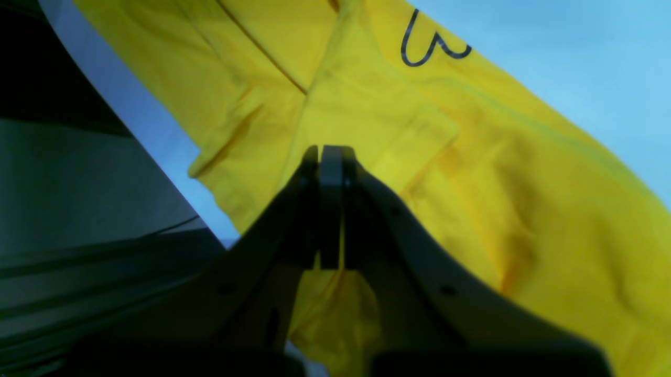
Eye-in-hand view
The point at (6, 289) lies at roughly 0.177m from the camera.
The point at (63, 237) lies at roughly 1.247m from the camera.
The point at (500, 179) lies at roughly 0.158m from the camera.
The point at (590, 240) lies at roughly 0.144m from the camera.
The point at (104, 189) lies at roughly 1.168m from the camera.
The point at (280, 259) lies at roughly 0.072m from the camera.
